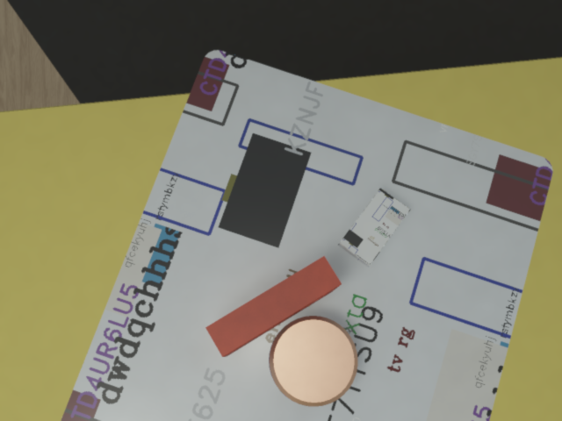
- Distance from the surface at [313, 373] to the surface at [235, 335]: 92 millimeters
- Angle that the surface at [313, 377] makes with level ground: 0 degrees
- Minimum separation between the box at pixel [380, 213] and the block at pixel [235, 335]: 32 millimeters
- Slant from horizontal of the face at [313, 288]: 0 degrees
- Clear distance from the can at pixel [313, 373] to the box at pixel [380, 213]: 69 millimeters
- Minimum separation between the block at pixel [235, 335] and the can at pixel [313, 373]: 4 millimeters
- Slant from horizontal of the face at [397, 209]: 0 degrees
